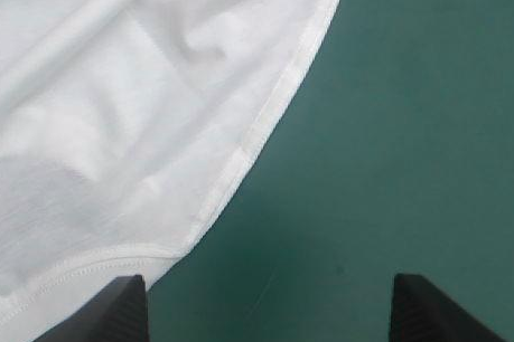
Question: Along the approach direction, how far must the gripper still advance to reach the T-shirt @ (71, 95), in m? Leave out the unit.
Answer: 0.167

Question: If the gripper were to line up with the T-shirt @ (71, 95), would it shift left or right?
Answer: left

